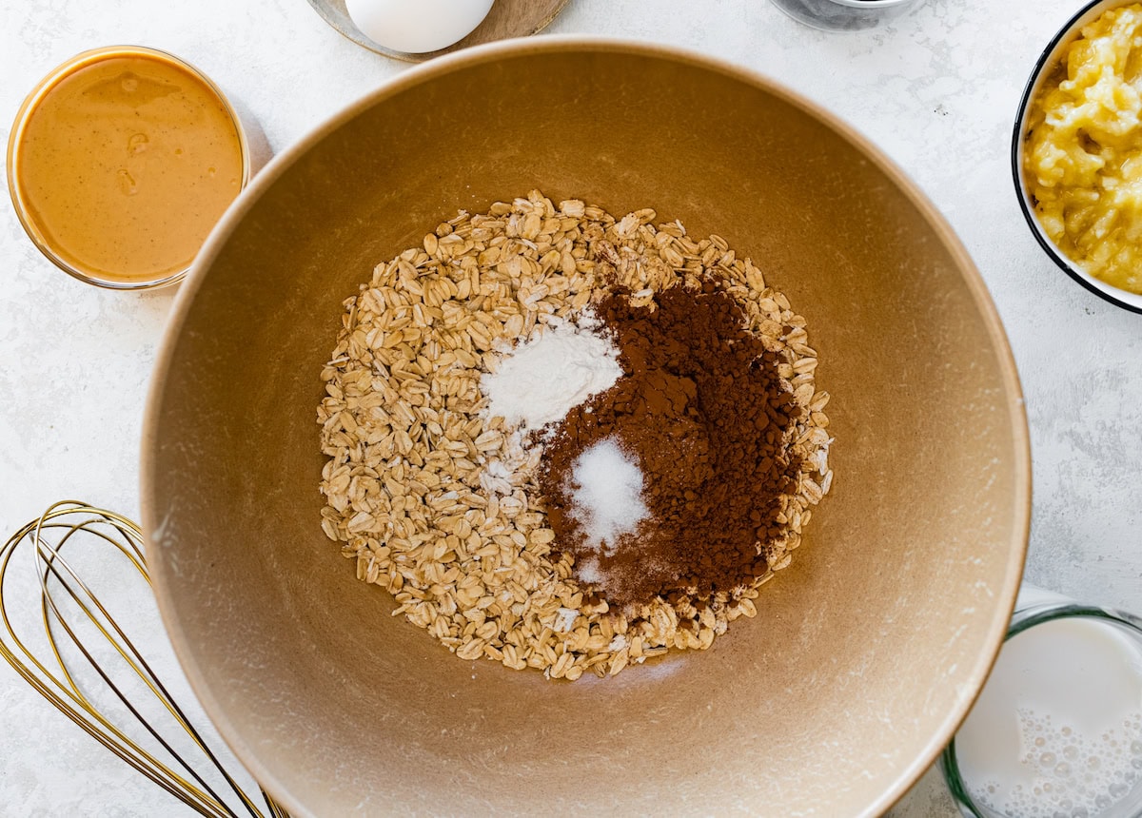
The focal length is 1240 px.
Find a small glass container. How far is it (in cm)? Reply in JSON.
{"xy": [126, 165], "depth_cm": 38.4}
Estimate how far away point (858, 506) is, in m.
0.364
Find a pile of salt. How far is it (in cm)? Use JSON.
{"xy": [606, 496], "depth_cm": 37.1}
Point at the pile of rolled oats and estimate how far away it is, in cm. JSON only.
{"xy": [482, 474], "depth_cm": 38.0}
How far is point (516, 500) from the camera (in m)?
0.380
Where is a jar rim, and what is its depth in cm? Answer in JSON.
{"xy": [29, 110], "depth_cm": 37.7}
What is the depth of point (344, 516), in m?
0.380
